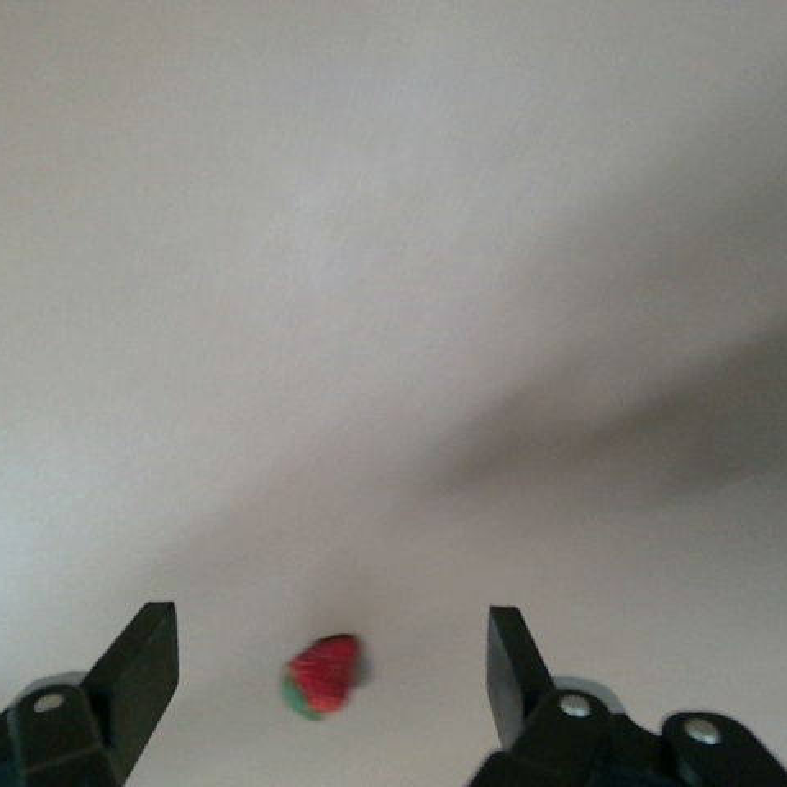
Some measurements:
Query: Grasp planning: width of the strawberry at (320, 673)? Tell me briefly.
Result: Measured across, the strawberry at (320, 673) comes to 3.5 cm.
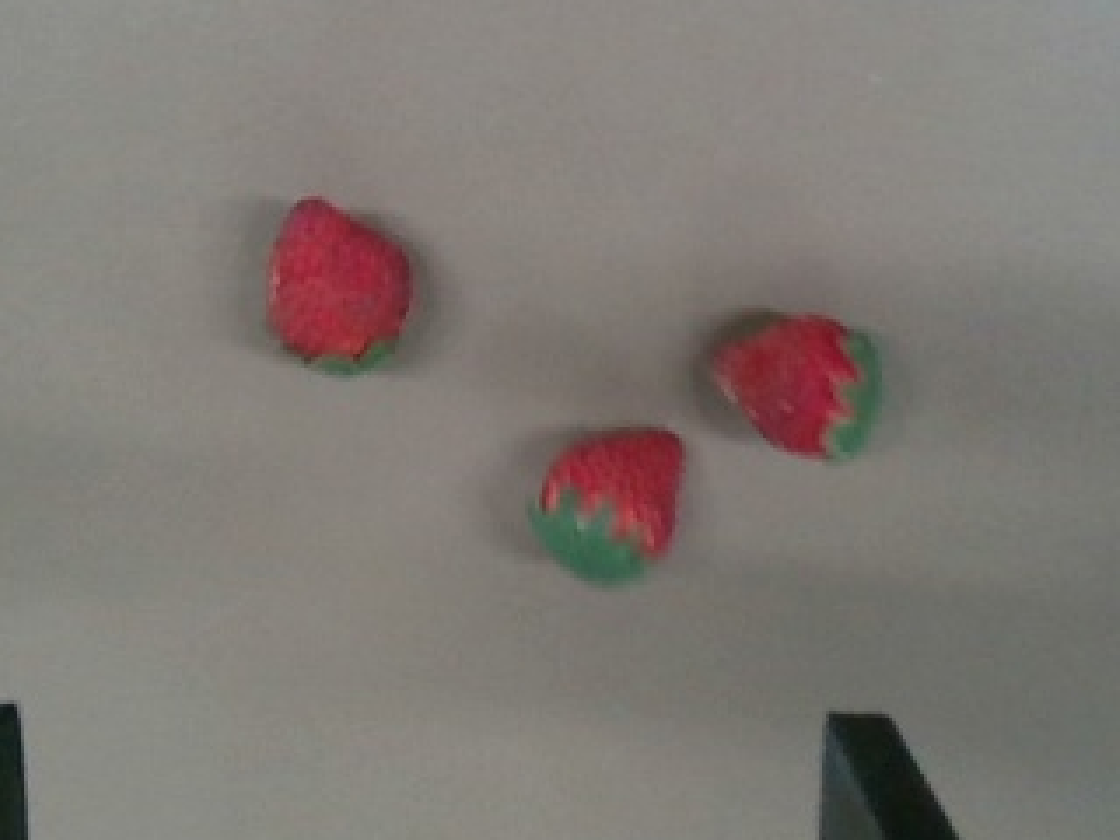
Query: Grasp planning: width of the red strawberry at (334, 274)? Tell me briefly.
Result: Measured across, the red strawberry at (334, 274) comes to 3.0 cm.
